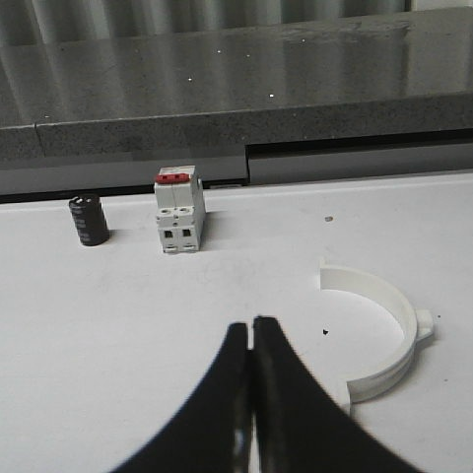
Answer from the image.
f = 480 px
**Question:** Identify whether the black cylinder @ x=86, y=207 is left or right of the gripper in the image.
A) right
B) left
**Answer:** B

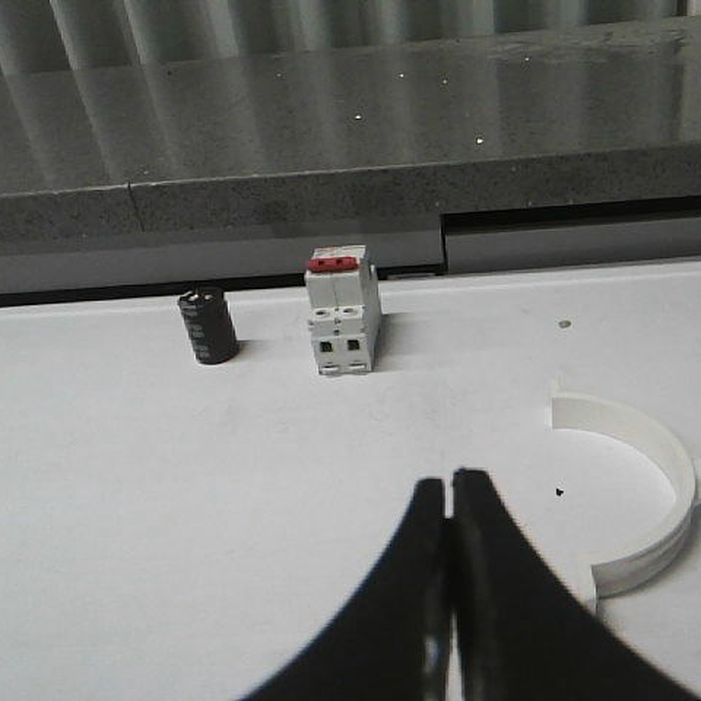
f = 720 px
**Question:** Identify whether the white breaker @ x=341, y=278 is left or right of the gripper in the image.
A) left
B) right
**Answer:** A

